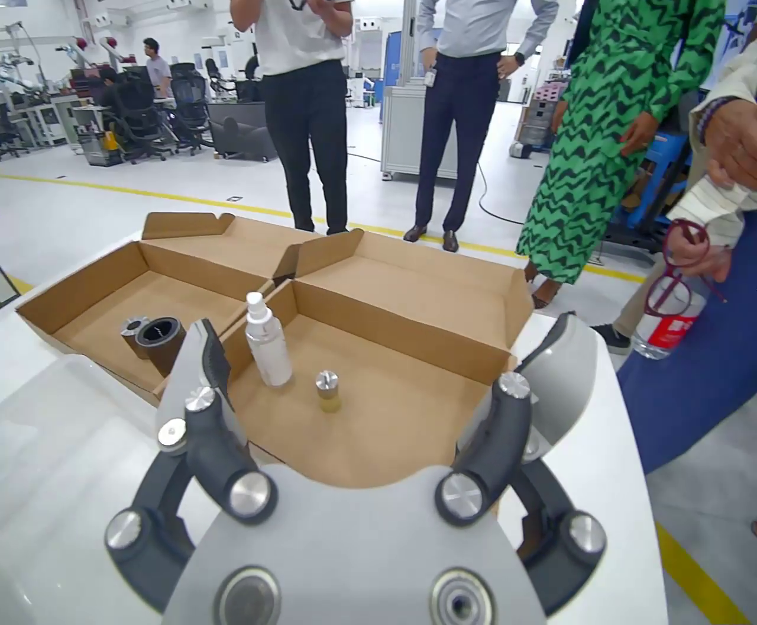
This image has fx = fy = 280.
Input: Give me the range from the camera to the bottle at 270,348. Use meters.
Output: About 0.316 m.
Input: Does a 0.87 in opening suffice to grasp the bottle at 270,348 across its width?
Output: no
